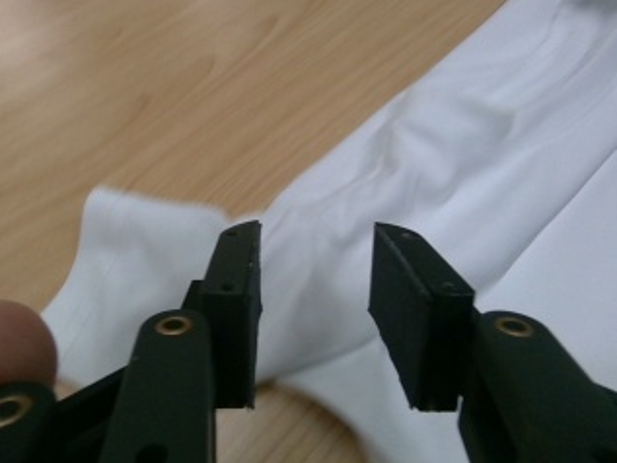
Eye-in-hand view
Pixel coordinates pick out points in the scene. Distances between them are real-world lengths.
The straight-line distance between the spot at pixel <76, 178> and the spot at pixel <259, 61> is 110 millimeters.
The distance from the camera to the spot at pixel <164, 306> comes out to 142 millimeters.
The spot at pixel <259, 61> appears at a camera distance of 223 millimeters.
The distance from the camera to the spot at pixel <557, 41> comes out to 228 millimeters.
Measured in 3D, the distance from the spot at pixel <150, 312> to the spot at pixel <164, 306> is 6 millimeters.
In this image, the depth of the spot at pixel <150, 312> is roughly 143 millimeters.
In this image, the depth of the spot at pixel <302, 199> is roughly 174 millimeters.
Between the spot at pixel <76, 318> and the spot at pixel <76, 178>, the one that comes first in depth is the spot at pixel <76, 318>.
